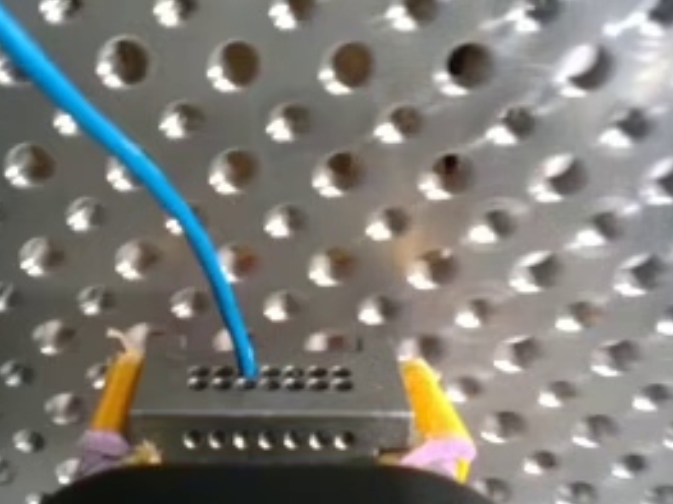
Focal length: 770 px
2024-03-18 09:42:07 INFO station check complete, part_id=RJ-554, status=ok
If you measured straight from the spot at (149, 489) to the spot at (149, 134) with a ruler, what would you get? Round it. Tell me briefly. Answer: Looks like 8 centimetres.
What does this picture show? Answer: A blue cable runs into a grey block with rows of small holes, held between two yellow-orange fingers in front of a metal surface covered in round holes.
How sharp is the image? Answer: Somewhat blurry and low in detail.
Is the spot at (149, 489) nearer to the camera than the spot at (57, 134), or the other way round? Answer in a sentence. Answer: The spot at (149, 489) is nearer.
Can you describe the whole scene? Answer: A shiny metal surface full of round holes or dimples fills the background. At the bottom, a grey block with rows of small holes sits between two yellow-orange fingers with pale purple material near their lower ends. A blue cable comes in from the upper left and ends at the block, and a dark shape covers the bottom edge.
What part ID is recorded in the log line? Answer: RJ-554
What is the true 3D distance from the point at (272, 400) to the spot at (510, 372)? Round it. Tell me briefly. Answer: Close to 7 centimetres.
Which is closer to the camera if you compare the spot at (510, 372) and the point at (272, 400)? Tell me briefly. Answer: Should be the point at (272, 400).
